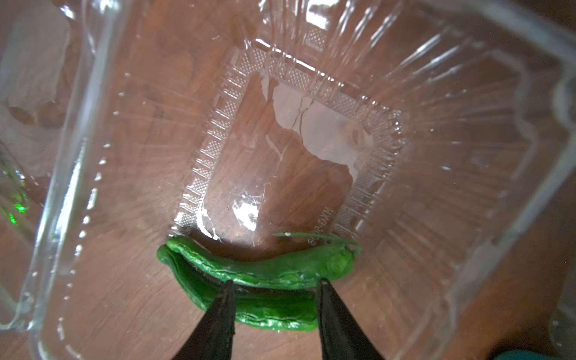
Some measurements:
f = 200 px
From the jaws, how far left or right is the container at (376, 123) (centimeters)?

Approximately 4.7 centimeters right.

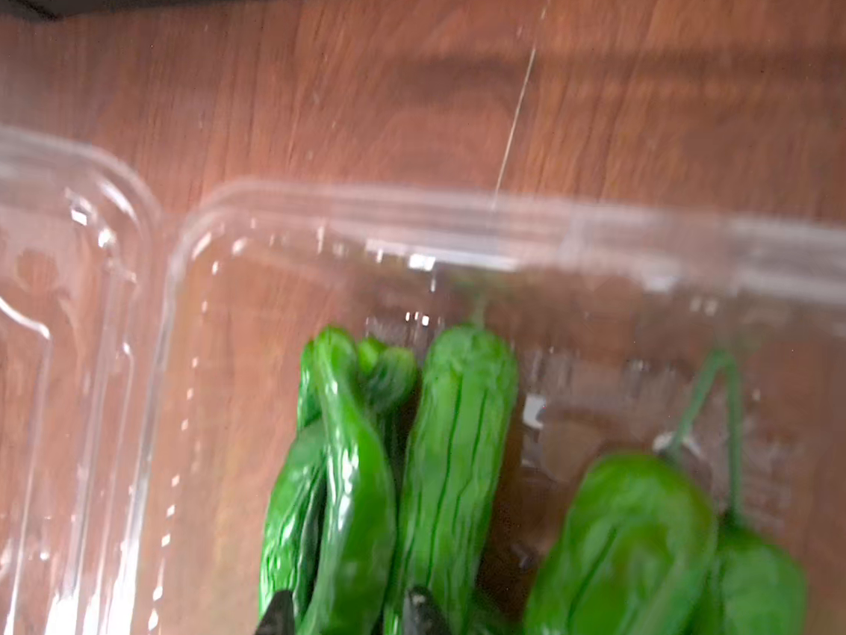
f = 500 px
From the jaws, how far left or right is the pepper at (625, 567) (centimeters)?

Approximately 4.1 centimeters right.

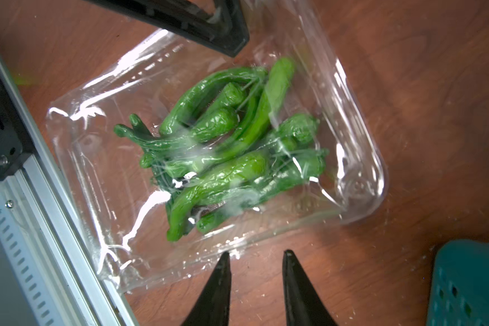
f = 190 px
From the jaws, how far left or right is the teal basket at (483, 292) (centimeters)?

Approximately 10.5 centimeters right.

